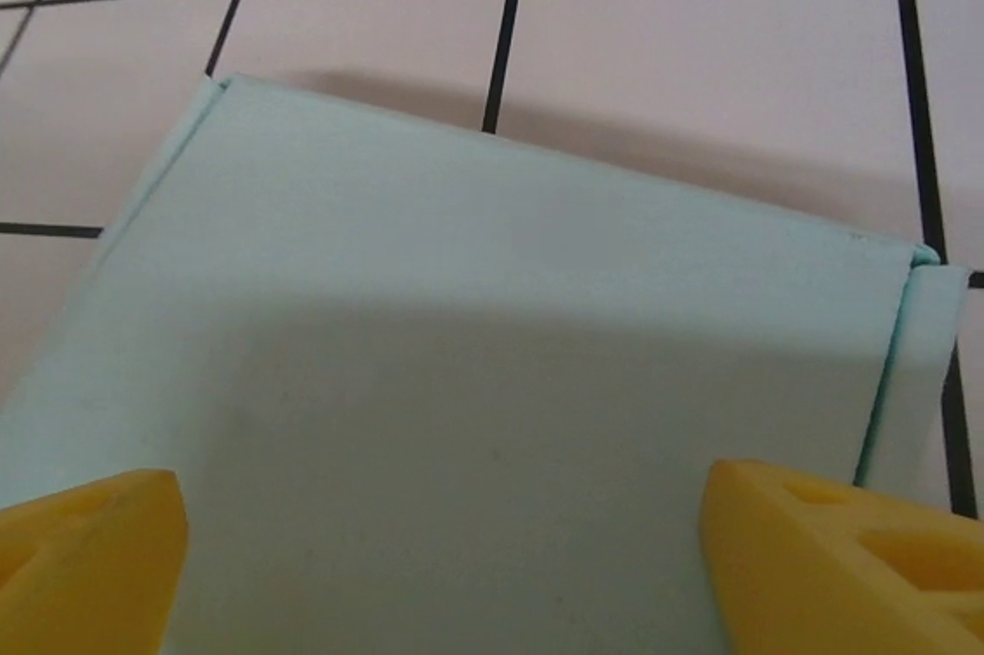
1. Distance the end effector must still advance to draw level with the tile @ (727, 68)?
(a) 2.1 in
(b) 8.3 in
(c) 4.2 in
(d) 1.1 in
c
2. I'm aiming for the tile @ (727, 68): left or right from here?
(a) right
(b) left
a
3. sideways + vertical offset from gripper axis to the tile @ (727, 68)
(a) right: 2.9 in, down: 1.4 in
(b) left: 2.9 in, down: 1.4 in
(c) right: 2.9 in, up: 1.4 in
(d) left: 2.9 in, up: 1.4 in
c
